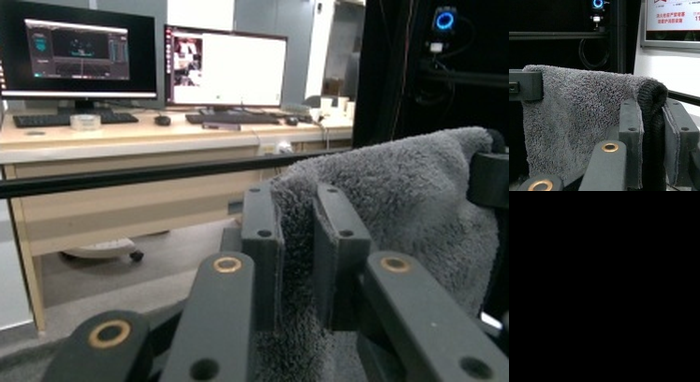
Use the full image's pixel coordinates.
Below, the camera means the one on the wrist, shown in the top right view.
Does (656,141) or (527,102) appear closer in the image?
(656,141)

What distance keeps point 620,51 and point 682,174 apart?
130.7 cm

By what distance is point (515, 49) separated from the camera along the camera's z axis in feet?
3.73

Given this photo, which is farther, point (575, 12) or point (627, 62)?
point (627, 62)

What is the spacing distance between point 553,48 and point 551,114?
1.16 metres

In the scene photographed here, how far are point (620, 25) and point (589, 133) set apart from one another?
4.090 feet

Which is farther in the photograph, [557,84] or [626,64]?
[626,64]

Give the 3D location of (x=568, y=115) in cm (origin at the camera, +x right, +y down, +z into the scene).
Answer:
(-2.8, 1.6, 16.9)

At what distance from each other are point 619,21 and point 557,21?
1.209ft

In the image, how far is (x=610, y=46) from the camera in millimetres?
1369

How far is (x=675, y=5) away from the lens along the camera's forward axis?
1256 mm

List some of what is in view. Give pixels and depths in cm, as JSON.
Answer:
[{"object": "towel", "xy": [578, 112], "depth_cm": 15.6}]

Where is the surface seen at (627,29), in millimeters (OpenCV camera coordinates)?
(155, -433, 1340)

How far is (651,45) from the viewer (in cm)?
145.8

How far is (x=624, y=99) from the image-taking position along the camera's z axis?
0.12 metres

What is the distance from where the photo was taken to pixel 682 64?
4.323 ft

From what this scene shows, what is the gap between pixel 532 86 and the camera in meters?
0.18

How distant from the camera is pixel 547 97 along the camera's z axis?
18.6 cm
